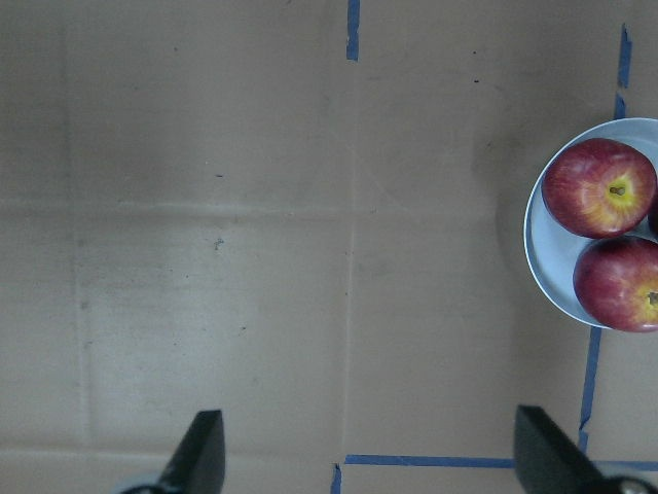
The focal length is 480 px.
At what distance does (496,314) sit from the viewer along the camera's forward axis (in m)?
0.445

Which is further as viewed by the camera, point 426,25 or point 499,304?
point 499,304

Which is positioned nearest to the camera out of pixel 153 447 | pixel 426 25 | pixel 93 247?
pixel 426 25

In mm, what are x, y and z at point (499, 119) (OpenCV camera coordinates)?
(148, -113, 418)

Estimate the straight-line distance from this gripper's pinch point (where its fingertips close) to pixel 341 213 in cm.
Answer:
28.5

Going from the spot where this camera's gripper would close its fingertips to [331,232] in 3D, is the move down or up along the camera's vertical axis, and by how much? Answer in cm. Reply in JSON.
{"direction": "up", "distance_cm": 7.3}

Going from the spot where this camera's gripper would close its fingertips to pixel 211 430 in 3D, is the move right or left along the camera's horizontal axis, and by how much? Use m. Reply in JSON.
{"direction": "left", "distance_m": 0.045}

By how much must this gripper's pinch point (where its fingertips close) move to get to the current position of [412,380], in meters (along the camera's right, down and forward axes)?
(0.066, 0.068, 0.294)

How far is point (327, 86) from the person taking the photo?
41.4 centimetres

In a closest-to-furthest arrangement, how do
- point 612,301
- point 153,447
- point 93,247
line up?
point 612,301 < point 93,247 < point 153,447

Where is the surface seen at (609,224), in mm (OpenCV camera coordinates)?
(211, -18, 361)

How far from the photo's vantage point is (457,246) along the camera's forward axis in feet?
1.428

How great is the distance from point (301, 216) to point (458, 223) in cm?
14.1

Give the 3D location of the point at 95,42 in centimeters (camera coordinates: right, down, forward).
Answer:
(-20.2, -17.7, 40.8)

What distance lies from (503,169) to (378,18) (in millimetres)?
170

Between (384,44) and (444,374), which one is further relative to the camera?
(444,374)

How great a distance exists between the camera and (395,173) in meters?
0.425

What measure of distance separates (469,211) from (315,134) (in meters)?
0.154

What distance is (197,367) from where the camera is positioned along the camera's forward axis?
452 mm

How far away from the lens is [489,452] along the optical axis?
466mm

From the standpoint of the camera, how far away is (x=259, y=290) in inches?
17.37

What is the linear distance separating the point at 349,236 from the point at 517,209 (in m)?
0.154

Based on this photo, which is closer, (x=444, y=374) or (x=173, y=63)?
(x=173, y=63)

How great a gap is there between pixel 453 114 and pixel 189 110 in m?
0.231

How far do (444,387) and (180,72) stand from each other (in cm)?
37.4

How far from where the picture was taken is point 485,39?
408 millimetres

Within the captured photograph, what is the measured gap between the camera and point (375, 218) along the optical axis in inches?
16.98
